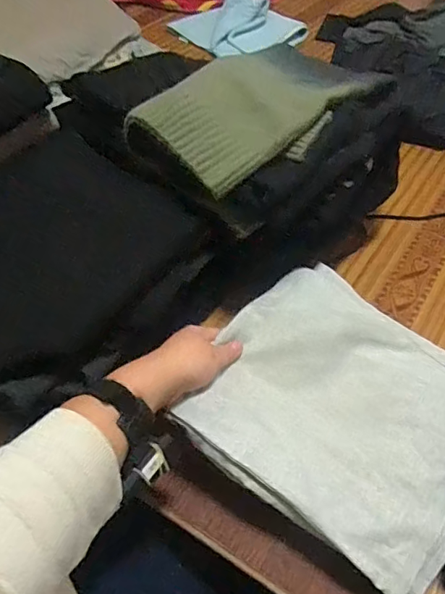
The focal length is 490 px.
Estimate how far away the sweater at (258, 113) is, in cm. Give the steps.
Endpoints: (126, 135), (391, 77)
Real size ≈ 34.8 cm
Size in the image = √((391 − 126)² + (135 − 77)²) = 271 px
Depth = focal length × real size / size in the image = 490 × 34.8 / 271 = 62.9 cm
